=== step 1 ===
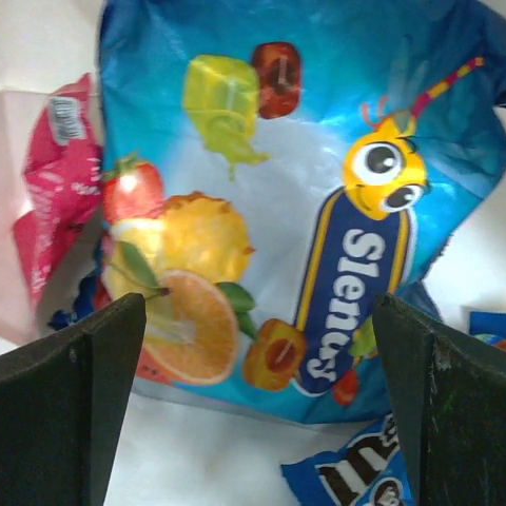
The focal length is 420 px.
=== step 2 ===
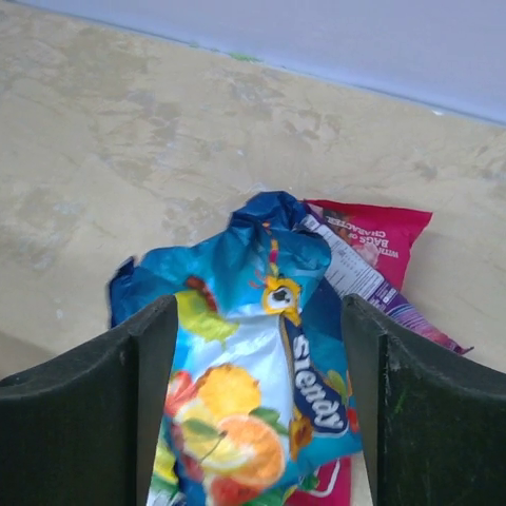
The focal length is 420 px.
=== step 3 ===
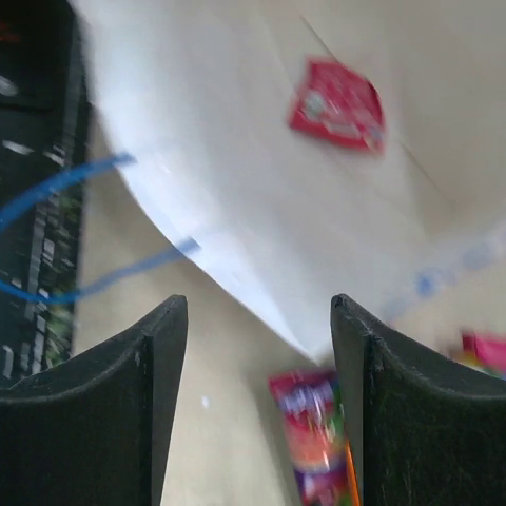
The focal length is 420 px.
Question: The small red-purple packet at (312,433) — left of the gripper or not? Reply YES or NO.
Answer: NO

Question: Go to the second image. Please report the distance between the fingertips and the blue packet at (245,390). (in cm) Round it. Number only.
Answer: 12

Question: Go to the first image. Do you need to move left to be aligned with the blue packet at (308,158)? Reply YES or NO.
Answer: NO

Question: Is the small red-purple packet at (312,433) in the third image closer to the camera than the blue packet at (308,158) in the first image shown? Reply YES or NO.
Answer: NO

